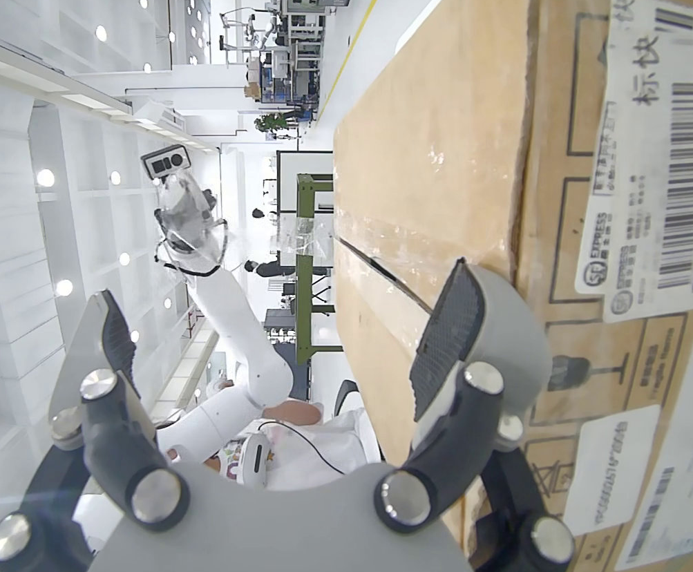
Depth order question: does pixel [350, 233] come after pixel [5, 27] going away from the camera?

No

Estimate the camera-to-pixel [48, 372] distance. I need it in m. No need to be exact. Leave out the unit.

4.0

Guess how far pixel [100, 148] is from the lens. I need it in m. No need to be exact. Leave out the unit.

4.7

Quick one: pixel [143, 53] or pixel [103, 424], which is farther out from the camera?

pixel [143, 53]

